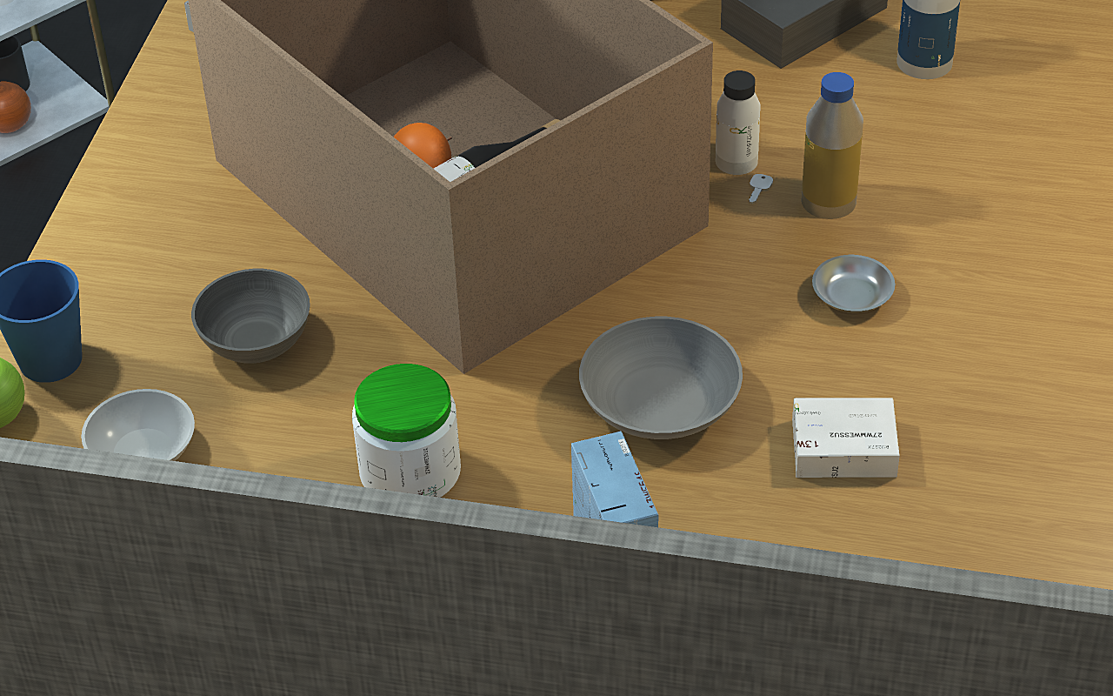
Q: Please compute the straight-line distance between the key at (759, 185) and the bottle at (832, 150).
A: approximately 11 cm
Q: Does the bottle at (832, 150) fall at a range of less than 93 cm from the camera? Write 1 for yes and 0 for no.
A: 0
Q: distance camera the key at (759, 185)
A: approximately 222 cm
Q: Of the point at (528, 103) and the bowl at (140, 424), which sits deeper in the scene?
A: the point at (528, 103)
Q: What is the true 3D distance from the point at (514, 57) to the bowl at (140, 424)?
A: approximately 57 cm
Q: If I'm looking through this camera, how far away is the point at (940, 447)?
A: approximately 198 cm
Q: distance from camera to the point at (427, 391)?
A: approximately 191 cm
